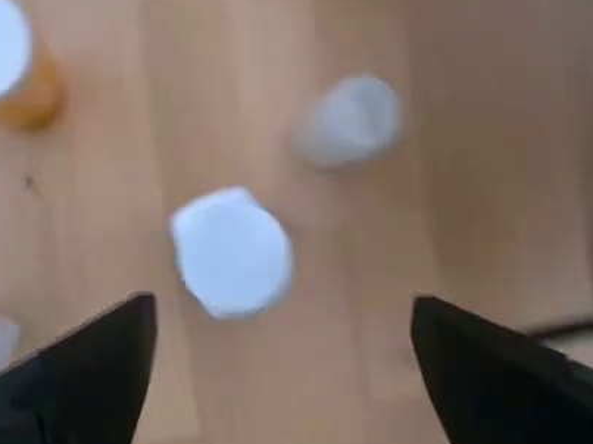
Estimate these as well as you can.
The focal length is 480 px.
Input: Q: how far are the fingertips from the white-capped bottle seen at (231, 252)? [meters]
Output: 0.062 m
